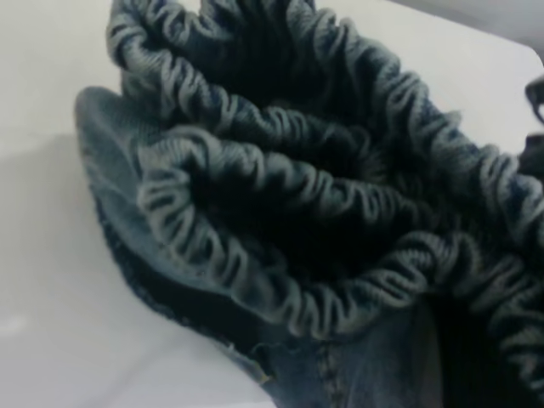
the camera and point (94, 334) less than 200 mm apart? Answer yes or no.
No.
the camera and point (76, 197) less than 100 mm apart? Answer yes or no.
No.
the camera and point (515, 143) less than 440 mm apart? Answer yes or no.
No.
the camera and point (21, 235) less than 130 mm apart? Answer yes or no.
No.
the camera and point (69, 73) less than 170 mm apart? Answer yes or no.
No.
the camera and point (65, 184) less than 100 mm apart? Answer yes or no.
No.
